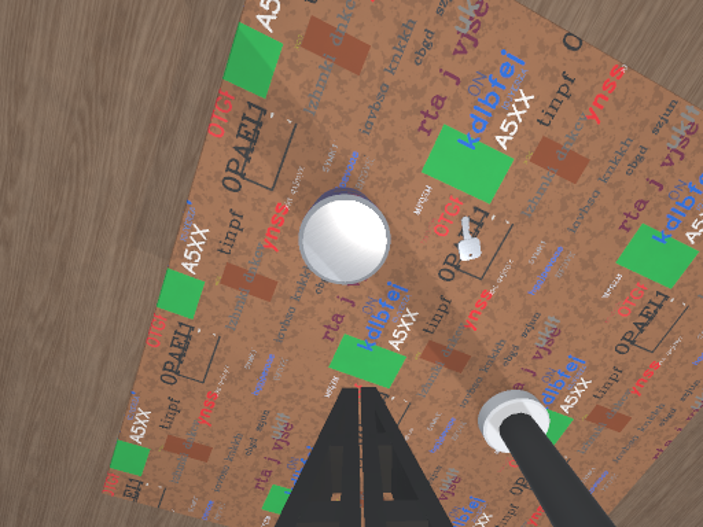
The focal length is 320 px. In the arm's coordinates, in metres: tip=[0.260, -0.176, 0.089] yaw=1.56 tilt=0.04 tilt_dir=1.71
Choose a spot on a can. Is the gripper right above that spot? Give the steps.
Can: pixel (343, 236)
Where the gripper would land: (346, 248)
Gap right in the image ~ -0.001 m
Gap up in the image ~ 0.009 m
Image right, in the arm's axes = (cos(yaw), sin(yaw)) = (cos(1.56), sin(1.56)) = (0.011, 1.000)
Image up, in the arm's axes = (-sin(yaw), cos(yaw)) = (-1.000, 0.011)
Move = gap right * image right + gap up * image up = -0.001 * (0.011, 1.000) + 0.009 * (-1.000, 0.011) = (-0.009, -0.001) m
New position = tip + move = (0.260, -0.176) + (-0.009, -0.001) = (0.251, -0.177) m
Distance to move = sqrt((-0.009)**2 + (-0.001)**2) = 0.009 m
Lined up (within 0.02 m)? 0.009 < 0.02, so yes
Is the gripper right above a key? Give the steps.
Key: pixel (468, 243)
Where the gripper would land: (346, 248)
Gap right in the image ~ 0.142 m
Gap up in the image ~ -0.025 m
Image right, in the arm's axes = (cos(yaw), sin(yaw)) = (cos(1.56), sin(1.56)) = (0.011, 1.000)
Image up, in the arm's axes = (-sin(yaw), cos(yaw)) = (-1.000, 0.011)
Move = gap right * image right + gap up * image up = 0.142 * (0.011, 1.000) + (-0.025) * (-1.000, 0.011) = (0.027, 0.142) m
New position = tip + move = (0.260, -0.176) + (0.027, 0.142) = (0.287, -0.034) m
Distance to move = sqrt(0.027**2 + 0.142**2) = 0.145 m
Lined up (within 0.02 m)? 0.145 >= 0.02, so no
